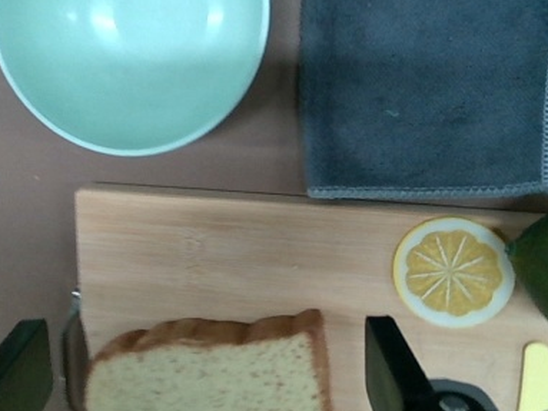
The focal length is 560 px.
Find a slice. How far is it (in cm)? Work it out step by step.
Position in the image: (186, 391)
Opposite edges: (86, 406), (327, 387)
Size in pixels = √((327 - 86)² + (406 - 387)²) = 242 px
Real size ≈ 13.9 cm
Distance = focal length · real size / size in pixels = 560 · 13.9 / 242 = 32.2 cm
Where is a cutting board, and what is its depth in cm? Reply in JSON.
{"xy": [163, 255], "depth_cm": 31.0}
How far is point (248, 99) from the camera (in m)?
0.298
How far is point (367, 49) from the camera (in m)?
0.276
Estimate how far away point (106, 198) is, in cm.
31.0
